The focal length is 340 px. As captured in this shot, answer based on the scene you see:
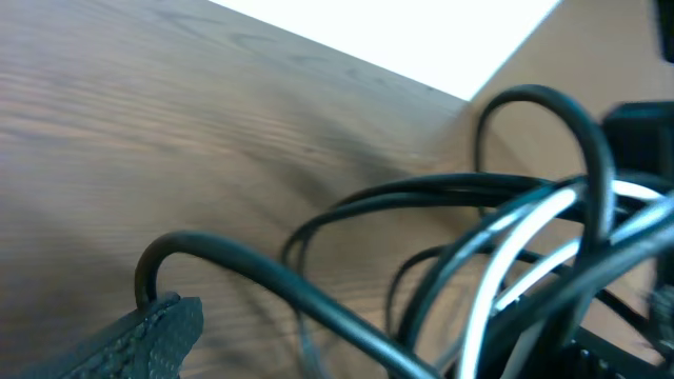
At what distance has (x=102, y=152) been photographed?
256 mm

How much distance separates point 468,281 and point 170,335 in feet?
1.248

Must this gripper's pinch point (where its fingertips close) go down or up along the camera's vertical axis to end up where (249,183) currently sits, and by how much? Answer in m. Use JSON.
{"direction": "up", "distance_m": 0.040}

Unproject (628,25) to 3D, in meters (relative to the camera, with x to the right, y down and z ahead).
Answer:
(0.661, -0.377, 0.776)

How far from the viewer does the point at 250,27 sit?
0.543 m

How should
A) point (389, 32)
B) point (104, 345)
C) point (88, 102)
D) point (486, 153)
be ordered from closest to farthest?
1. point (104, 345)
2. point (88, 102)
3. point (389, 32)
4. point (486, 153)

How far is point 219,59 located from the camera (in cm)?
43.3

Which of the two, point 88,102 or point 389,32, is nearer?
point 88,102

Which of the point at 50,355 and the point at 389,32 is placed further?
the point at 389,32

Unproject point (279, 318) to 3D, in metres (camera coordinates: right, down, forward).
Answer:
(-0.043, 0.092, 0.245)

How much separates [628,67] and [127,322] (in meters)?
1.037

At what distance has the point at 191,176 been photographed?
28.7 centimetres

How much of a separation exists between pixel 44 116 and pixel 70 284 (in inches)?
5.50

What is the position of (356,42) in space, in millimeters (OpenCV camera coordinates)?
(36, -310, 715)

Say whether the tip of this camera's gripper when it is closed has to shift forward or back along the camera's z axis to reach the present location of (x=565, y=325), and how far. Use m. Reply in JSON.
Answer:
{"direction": "back", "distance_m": 0.026}

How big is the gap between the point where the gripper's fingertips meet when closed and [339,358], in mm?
179

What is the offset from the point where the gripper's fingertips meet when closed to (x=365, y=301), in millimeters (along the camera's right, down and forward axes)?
(24, 64, 204)

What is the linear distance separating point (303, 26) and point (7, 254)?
1.887 ft

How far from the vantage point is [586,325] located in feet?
1.605

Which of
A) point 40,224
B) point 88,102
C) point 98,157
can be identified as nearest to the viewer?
point 40,224

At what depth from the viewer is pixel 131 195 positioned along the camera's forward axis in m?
0.245

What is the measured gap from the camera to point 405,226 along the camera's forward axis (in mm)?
410

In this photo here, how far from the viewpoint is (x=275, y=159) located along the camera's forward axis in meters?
0.362

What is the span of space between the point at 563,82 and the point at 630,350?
645mm

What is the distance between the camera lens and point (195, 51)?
1.362 ft

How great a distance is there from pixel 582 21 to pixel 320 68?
0.724 m

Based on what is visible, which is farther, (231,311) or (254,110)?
(254,110)
